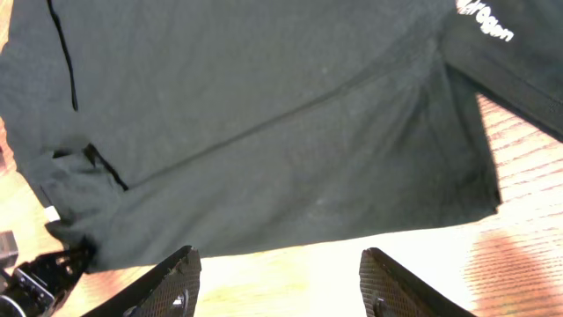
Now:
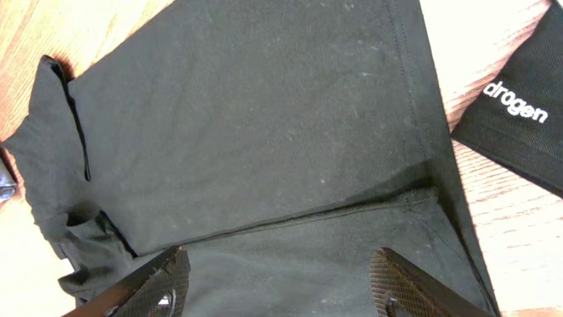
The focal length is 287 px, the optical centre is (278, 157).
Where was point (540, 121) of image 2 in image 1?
[506, 40]
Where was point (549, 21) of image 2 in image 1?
out of view
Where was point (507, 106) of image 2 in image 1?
[480, 25]
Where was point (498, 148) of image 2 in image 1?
[469, 68]
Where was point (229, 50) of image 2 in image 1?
out of view
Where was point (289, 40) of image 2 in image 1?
out of view
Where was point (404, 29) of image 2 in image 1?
out of view
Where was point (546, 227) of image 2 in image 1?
[510, 147]
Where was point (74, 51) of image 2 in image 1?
out of view
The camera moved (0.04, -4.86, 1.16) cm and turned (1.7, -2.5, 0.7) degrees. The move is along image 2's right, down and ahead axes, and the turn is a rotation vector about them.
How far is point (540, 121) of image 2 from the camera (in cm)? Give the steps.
Match in image 1: (506, 40)
Lens distortion: small
With the camera's turn undone = (506, 40) rotated by (-1.7, 2.5, -0.7) degrees = (523, 43)
Disparity in y = 43 − 121 = -78 px
Pixels from centre = 43 − 157 = -114 px
Depth = (focal length × move down − pixels from centre × move ahead) ÷ disparity = (287 × (-4.86) − (-114) × 1.16) ÷ (-78) = (-1394.82 − (-132.24)) ÷ (-78) = -1262.58 ÷ (-78) = 16.2 cm
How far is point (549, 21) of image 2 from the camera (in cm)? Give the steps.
Match in image 1: out of view, so can't triangulate
Depth by eye ≈ 15.1 cm
